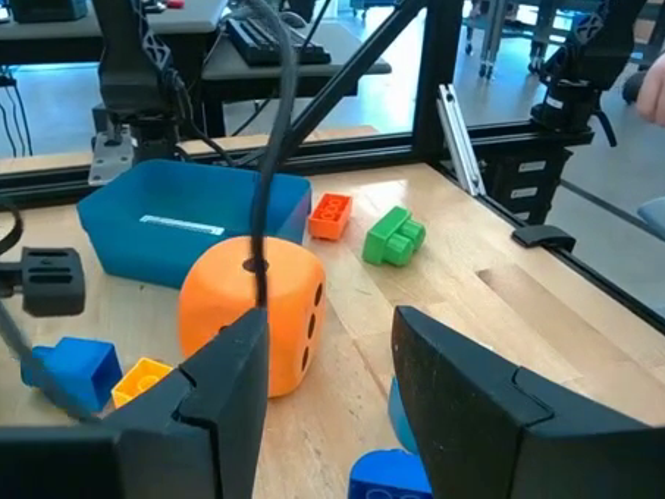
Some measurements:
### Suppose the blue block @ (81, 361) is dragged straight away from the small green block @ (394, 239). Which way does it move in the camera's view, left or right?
left

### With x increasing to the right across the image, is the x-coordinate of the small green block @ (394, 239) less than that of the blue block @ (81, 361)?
no

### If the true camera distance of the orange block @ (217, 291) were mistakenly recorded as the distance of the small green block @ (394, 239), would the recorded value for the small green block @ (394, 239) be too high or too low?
too low

